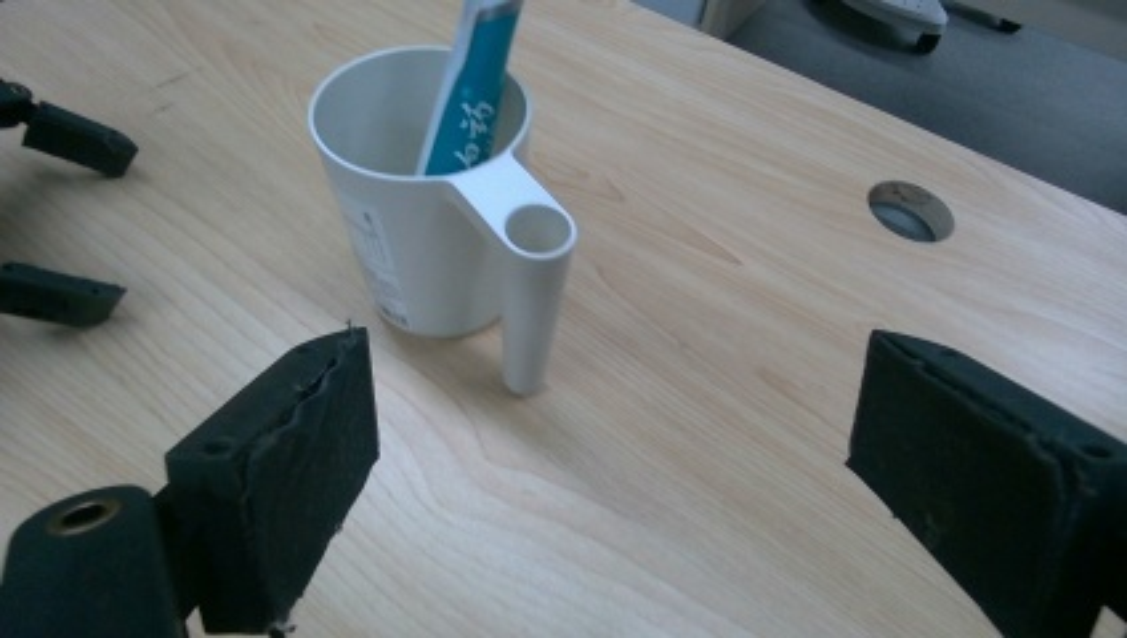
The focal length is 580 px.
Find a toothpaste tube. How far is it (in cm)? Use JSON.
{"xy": [466, 105], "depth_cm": 18.9}
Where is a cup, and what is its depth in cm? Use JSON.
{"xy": [455, 275], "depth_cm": 21.8}
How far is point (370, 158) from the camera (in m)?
0.238
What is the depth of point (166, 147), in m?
0.314
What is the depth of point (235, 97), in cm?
34.2
